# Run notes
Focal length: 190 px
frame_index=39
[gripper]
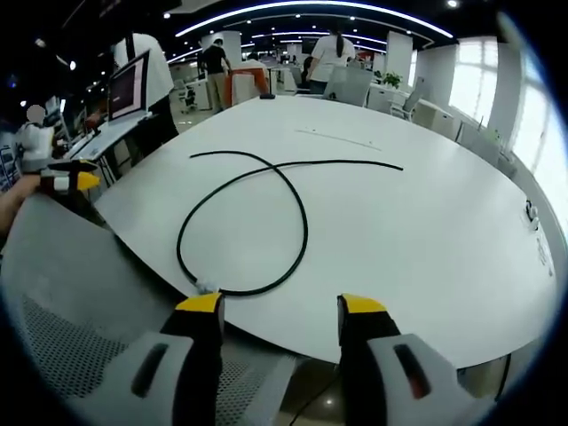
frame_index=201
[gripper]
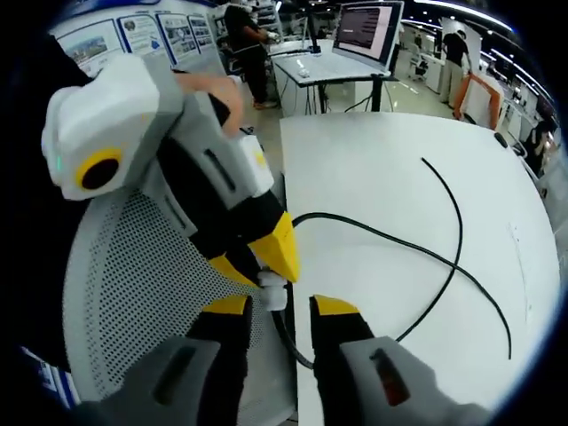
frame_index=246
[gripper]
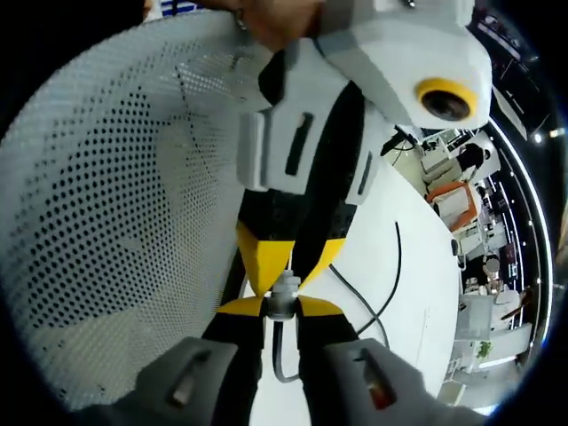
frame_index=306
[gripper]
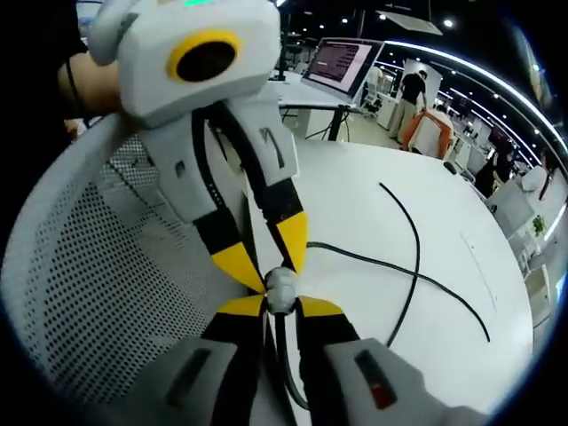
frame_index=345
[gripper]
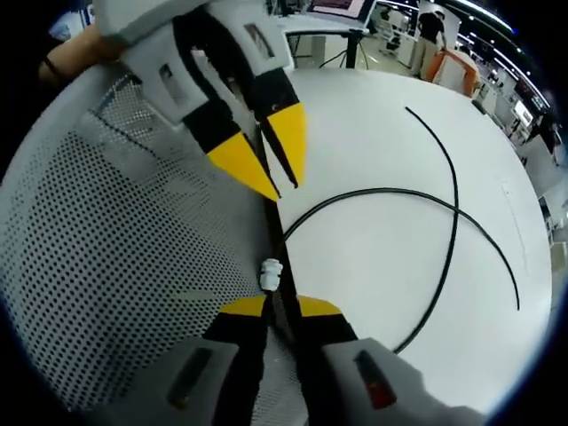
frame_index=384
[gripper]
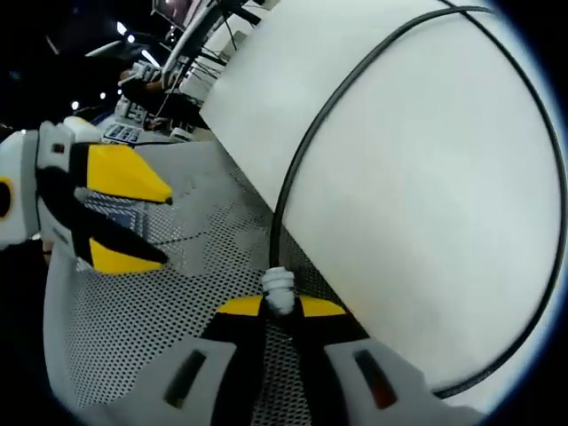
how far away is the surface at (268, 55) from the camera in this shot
Approx. 21.0 centimetres.
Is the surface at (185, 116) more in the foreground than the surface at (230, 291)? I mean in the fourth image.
Yes.
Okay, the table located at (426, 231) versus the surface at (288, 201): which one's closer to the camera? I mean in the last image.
The table located at (426, 231).
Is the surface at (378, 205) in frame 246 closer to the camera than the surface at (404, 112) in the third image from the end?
Yes.
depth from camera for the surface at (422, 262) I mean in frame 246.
Approx. 46.3 centimetres.
